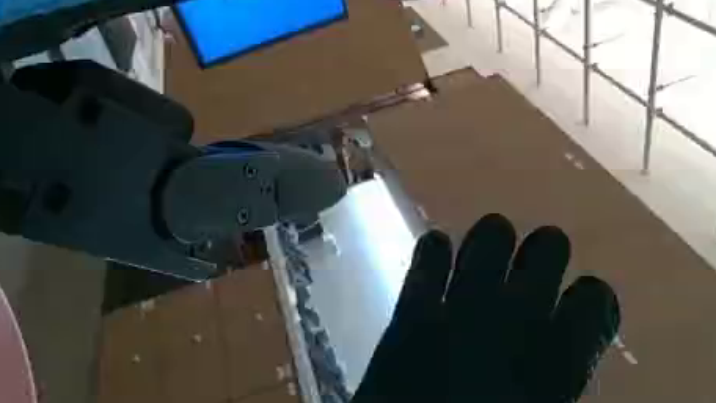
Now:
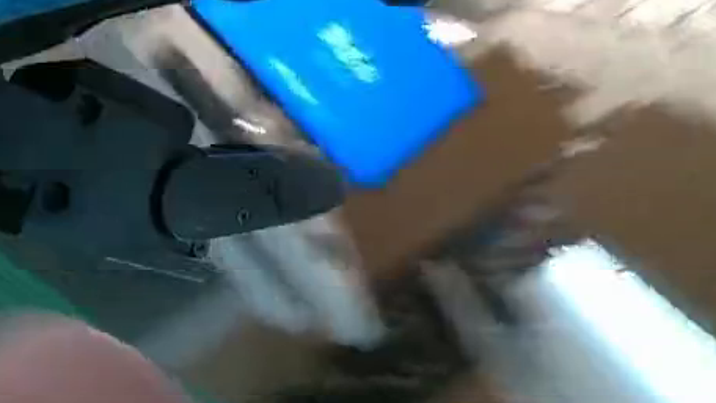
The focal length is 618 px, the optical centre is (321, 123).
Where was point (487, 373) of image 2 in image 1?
[269, 265]
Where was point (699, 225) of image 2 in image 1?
[490, 190]
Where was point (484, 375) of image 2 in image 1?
[266, 265]
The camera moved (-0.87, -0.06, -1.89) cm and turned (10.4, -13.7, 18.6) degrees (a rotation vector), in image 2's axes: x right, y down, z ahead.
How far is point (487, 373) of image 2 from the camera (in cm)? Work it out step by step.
Match in image 1: (269, 265)
Lens distortion: small
Corrected for the turn = (269, 265) rotated by (-10.4, 13.7, -18.6) degrees = (488, 377)
Shift in y = 377 - 373 = 4 px, too small to triangulate
Depth by eye ≈ 293.4 cm
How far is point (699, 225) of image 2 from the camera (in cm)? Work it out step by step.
Match in image 1: (490, 190)
Lens distortion: small
Corrected for the turn = (490, 190) rotated by (-10.4, 13.7, -18.6) degrees = (704, 226)
Shift in x = 704 - 699 = 5 px, too small to triangulate
Depth by eye ≈ 290.8 cm
